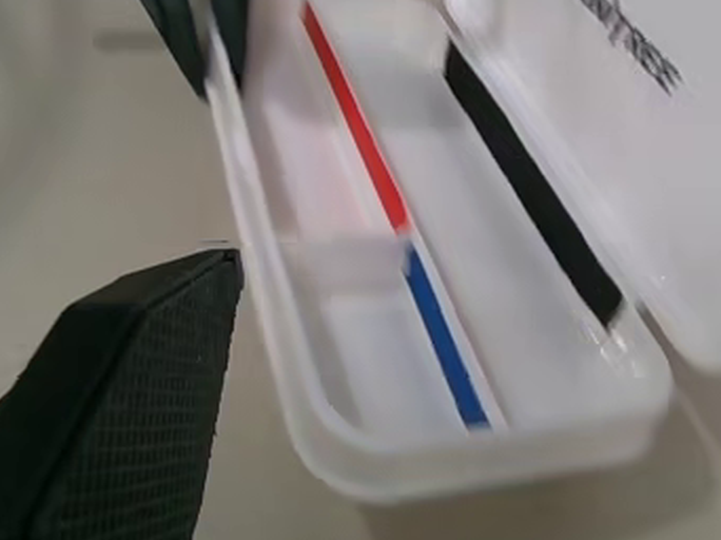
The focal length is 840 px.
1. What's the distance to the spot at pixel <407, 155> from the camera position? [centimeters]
25.9 centimeters
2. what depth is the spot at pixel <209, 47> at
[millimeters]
267 millimeters
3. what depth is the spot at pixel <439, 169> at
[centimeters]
25.5 centimeters
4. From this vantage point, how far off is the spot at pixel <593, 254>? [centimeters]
21.6 centimeters
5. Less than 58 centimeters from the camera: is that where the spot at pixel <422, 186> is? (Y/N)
Y
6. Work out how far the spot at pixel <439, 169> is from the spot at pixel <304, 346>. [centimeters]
9.1 centimeters
